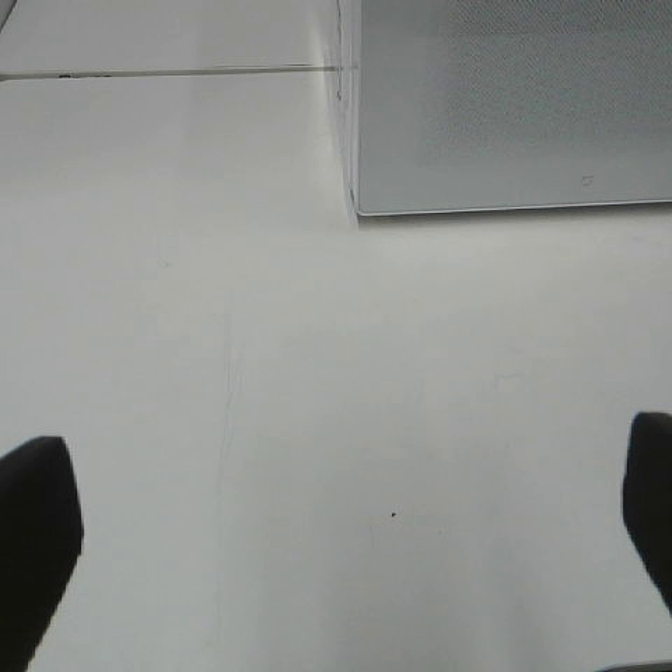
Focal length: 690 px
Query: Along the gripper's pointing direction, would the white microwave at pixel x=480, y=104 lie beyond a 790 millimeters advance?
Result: no
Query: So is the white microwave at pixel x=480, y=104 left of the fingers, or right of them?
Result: right
